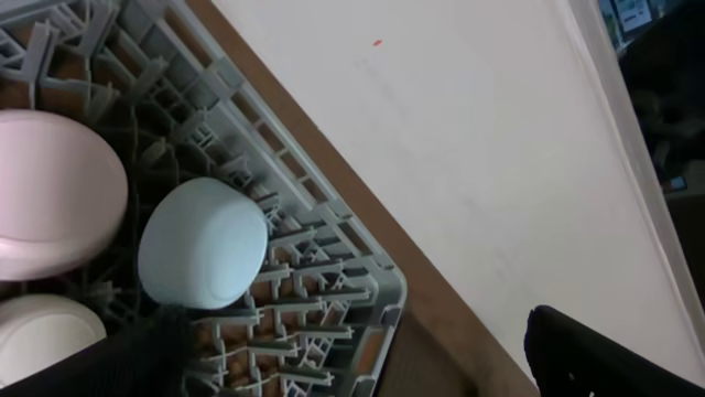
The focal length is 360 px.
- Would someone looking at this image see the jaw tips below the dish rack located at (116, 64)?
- yes
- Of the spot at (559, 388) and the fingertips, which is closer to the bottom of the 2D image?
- the spot at (559, 388)
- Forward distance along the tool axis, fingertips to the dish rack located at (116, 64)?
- 0.303m
